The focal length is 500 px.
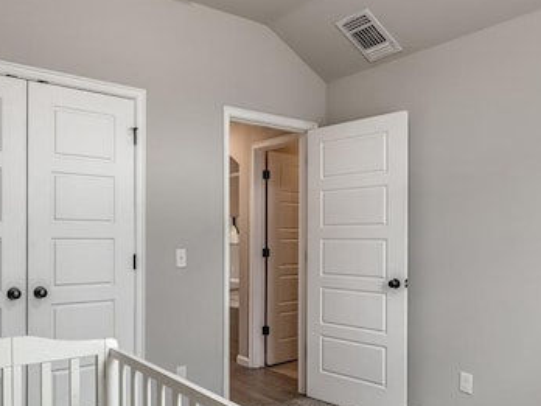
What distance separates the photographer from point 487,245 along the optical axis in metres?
3.00

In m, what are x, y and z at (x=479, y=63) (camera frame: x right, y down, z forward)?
(1.17, -0.79, 3.11)

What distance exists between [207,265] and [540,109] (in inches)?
79.1

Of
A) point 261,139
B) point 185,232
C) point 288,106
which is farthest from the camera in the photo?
point 261,139

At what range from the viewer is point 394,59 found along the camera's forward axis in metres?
3.49

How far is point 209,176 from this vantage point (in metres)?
3.20

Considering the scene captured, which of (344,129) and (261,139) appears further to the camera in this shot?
(261,139)

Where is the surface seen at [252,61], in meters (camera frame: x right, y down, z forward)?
(-0.14, -0.96, 3.48)

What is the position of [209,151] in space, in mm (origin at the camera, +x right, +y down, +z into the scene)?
(-409, -325, 3205)

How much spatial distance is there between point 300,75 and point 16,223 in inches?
90.3

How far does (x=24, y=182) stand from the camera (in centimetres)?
240

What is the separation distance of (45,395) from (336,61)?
9.82ft

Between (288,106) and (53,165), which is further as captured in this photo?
(288,106)

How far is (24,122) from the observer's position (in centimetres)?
243

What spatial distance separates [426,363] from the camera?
3.22 m

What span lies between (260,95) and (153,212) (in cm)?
118

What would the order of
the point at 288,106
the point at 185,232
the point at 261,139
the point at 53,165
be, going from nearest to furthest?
the point at 53,165, the point at 185,232, the point at 288,106, the point at 261,139

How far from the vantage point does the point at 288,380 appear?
408cm

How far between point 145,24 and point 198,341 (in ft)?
6.41

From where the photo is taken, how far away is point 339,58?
11.9ft

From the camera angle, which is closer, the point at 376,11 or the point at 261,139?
the point at 376,11

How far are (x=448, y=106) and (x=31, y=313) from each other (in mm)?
2680

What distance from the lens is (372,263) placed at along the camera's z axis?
3.32 metres
